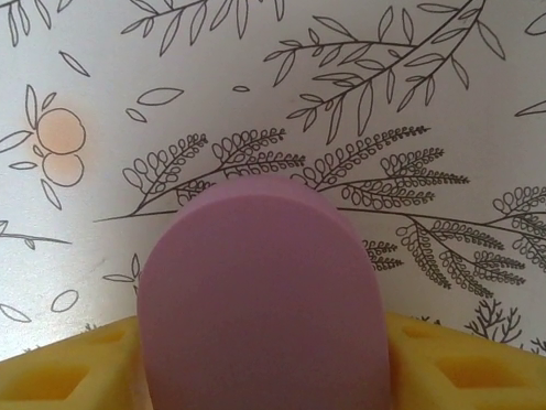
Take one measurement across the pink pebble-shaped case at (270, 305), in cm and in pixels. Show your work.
True span ≈ 3.9 cm
Endpoints: (139, 305), (381, 305)
Apparent span = 381 − 139 = 242 px
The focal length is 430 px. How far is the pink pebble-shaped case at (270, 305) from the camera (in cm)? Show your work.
Depth = focal length × true span / apparent span = 430 × 3.9 / 242 = 6.9 cm
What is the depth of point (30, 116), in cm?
8.8
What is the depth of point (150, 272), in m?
0.069
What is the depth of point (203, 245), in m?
0.068
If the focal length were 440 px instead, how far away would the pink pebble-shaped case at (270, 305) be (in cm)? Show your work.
Depth = focal length × true span / apparent span = 440 × 3.9 / 242 = 7.1 cm
